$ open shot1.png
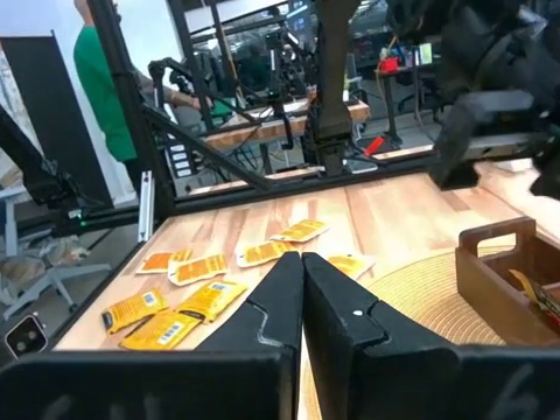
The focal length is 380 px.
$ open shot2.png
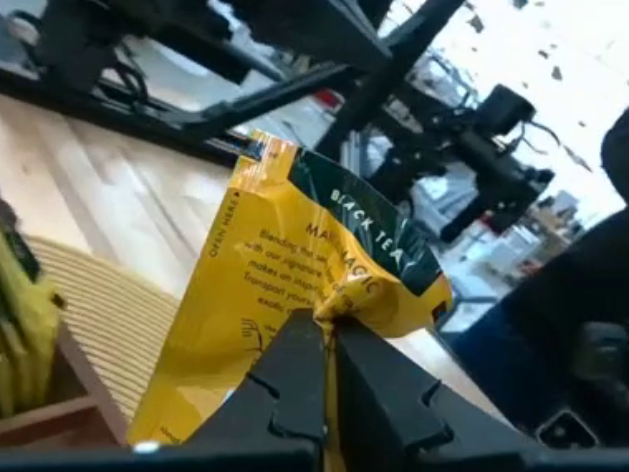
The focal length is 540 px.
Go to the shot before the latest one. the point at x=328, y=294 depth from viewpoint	7.9 cm
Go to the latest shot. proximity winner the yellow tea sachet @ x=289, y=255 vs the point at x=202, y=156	the yellow tea sachet @ x=289, y=255
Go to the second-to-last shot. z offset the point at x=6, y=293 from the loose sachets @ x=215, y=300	216.1 cm
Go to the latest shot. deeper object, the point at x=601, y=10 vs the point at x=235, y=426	the point at x=601, y=10
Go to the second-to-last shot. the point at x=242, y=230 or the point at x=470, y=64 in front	the point at x=470, y=64
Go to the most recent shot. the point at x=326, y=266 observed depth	11.0 cm
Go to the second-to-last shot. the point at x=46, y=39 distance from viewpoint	318.0 cm
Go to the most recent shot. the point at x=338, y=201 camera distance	11.3 cm
